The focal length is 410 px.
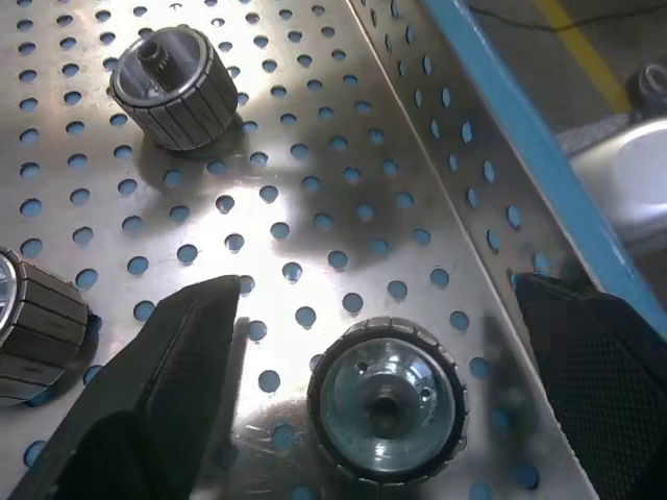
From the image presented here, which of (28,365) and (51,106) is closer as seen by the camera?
(28,365)

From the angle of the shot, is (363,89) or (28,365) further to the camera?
(363,89)

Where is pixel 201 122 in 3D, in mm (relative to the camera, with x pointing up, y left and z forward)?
(44, 44, 134)

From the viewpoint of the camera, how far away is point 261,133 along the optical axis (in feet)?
0.473

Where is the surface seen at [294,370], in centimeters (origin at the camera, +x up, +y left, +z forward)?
(-3.2, 1.1, 11.1)

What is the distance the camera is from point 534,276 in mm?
98

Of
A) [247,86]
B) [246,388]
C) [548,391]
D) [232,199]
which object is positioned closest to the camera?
[548,391]

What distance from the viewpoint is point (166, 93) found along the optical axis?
126mm

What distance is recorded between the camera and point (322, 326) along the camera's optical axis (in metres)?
0.116

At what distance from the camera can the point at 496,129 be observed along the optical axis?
0.112 m

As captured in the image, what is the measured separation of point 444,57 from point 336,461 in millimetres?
121

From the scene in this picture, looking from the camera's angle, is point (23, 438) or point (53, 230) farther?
point (53, 230)

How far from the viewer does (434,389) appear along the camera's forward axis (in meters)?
0.091

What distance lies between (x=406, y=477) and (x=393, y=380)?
0.067 feet

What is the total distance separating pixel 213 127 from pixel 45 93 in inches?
2.63

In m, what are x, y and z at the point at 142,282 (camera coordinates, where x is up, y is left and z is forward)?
(-0.008, 0.056, 0.119)

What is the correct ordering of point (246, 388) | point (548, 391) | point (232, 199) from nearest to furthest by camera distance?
point (548, 391) → point (246, 388) → point (232, 199)

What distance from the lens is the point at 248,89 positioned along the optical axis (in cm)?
15.3

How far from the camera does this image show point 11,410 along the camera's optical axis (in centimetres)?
10.2

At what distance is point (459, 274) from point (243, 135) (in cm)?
8.7

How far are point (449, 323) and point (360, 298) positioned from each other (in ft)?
0.089

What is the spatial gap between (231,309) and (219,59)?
0.086 metres

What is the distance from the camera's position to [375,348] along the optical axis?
3.68 inches
